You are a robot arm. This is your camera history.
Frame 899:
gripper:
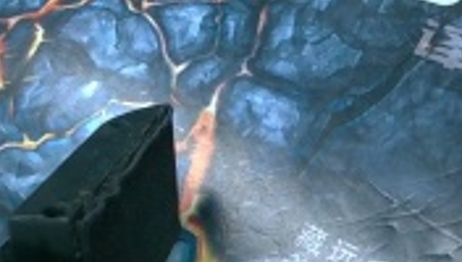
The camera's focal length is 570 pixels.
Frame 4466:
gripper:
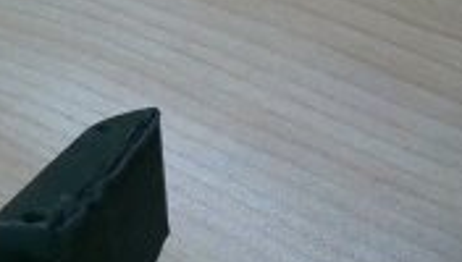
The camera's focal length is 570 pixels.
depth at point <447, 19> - 16 centimetres
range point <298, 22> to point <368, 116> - 4 centimetres
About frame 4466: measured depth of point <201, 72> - 16 centimetres
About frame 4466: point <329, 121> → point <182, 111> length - 4 centimetres
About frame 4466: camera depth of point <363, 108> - 15 centimetres
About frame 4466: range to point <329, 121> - 15 centimetres
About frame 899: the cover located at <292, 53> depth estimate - 10 centimetres
